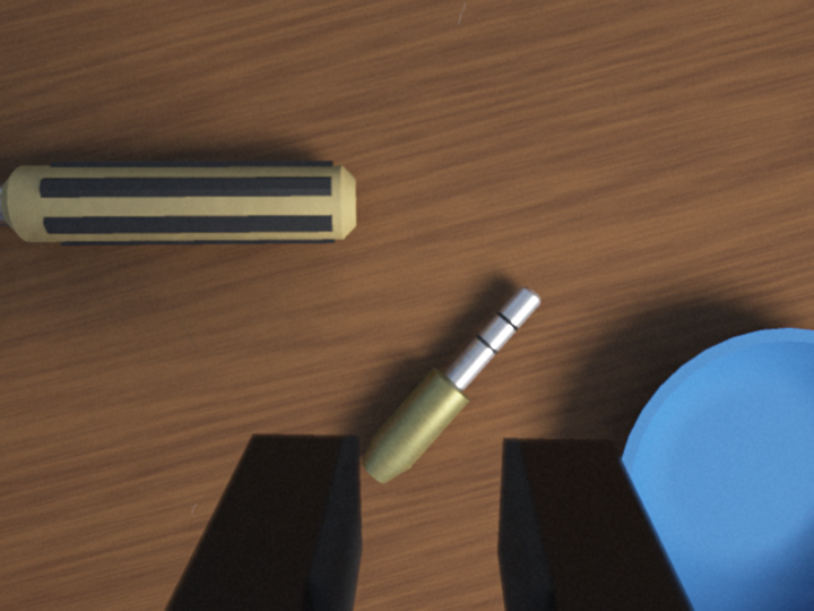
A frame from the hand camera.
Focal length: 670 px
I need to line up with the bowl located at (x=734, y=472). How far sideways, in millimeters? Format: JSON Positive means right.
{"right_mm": 78}

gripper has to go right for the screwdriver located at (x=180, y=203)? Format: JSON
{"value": false}

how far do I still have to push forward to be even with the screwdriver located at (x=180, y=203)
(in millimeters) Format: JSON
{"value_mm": 52}

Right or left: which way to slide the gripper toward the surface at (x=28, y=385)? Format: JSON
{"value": "left"}

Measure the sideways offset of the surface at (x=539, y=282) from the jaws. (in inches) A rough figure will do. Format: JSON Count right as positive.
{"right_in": 1}

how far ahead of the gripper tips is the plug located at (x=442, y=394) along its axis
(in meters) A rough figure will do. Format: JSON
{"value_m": 0.05}

